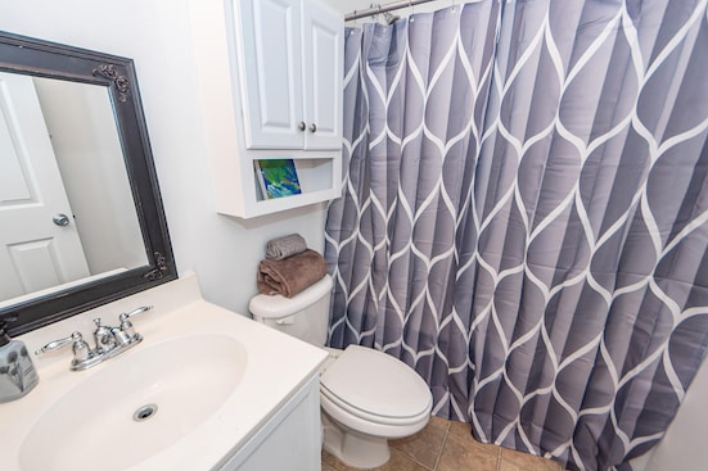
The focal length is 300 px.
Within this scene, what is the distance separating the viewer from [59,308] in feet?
2.21

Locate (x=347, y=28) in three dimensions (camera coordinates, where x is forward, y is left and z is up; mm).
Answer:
(1328, 33, 882)

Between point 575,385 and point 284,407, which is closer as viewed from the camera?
point 284,407

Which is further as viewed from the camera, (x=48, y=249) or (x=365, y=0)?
(x=365, y=0)

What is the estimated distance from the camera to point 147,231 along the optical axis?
0.82 meters

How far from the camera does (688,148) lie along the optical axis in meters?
0.95

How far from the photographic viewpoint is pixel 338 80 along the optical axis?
1.17 metres

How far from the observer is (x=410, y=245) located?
1.40m

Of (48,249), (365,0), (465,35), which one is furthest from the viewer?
(365,0)

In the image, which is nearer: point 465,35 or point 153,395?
point 153,395

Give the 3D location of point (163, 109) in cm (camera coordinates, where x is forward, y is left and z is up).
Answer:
(83, 53, 35)

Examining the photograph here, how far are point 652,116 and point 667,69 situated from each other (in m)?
0.12

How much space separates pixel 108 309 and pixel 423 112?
4.18 ft

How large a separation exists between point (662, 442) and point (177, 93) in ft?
6.52

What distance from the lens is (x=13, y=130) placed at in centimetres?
59

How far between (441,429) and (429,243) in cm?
93

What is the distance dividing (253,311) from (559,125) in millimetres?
1267

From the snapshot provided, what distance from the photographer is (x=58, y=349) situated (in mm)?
691

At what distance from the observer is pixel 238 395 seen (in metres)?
0.63

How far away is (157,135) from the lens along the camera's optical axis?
0.83m

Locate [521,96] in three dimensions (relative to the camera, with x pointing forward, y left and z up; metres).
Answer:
(1.12, -0.59, 0.49)

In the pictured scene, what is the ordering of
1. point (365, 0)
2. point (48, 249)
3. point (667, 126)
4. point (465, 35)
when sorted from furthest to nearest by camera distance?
1. point (365, 0)
2. point (465, 35)
3. point (667, 126)
4. point (48, 249)

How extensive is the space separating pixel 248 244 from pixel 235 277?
0.45 feet
